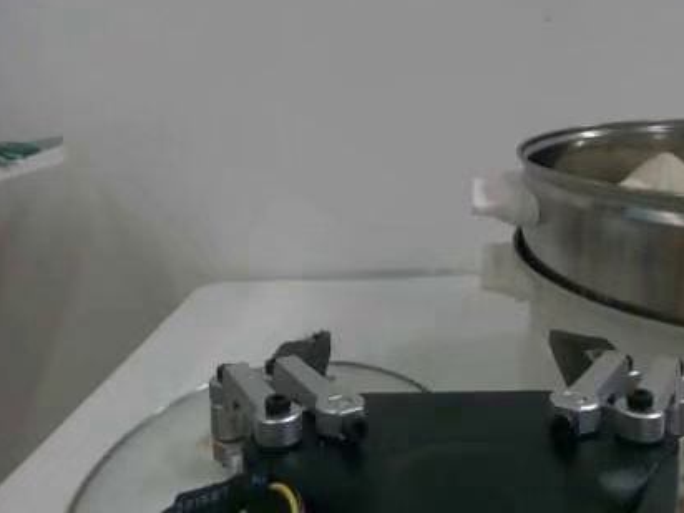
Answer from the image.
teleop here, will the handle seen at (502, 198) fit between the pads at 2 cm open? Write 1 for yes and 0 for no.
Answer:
0
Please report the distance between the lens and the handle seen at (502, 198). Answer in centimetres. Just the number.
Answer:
38.4
